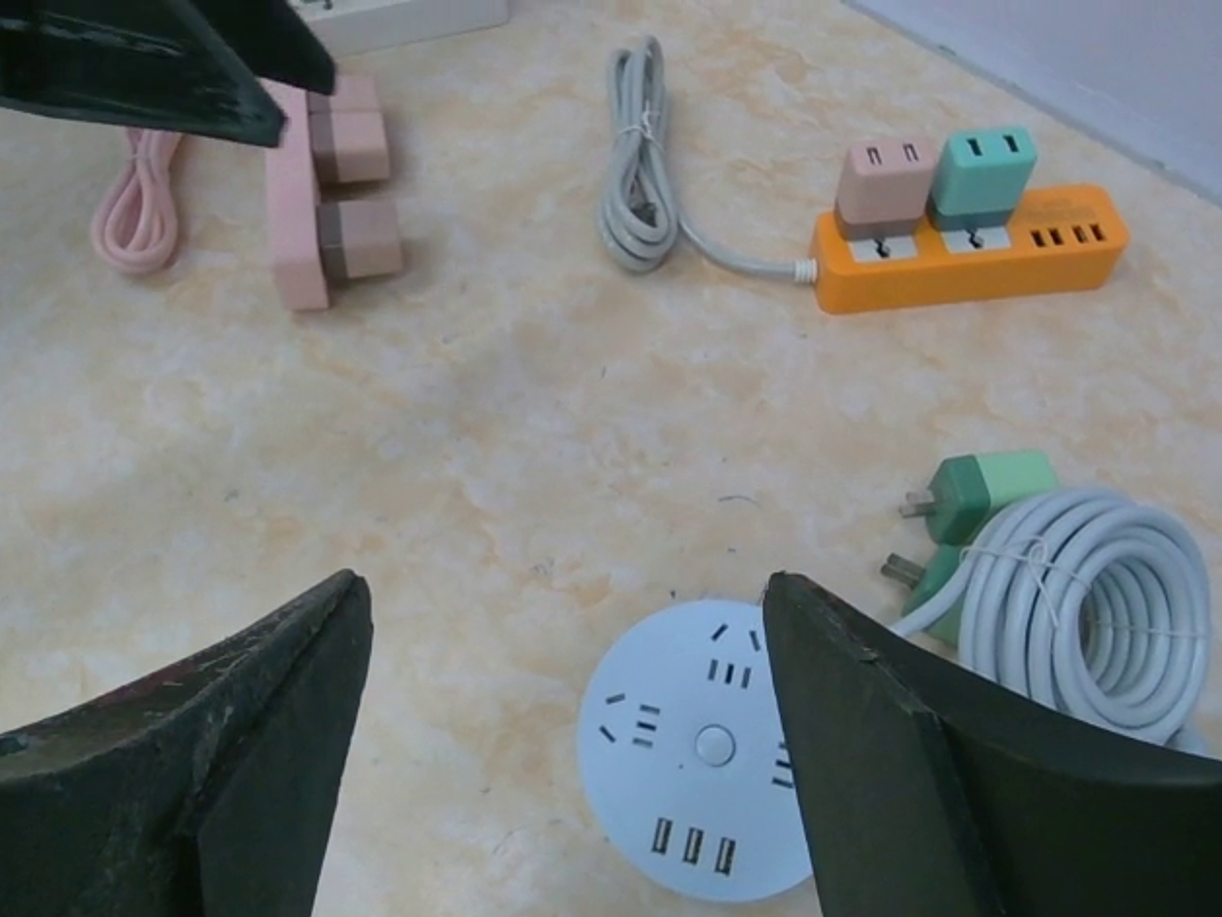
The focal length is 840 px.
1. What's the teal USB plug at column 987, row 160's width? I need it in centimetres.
4.5 cm
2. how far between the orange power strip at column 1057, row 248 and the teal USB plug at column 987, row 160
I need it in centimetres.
6.6 cm
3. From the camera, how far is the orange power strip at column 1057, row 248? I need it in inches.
17.1 in
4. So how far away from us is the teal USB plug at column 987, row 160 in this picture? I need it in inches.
16.1 in
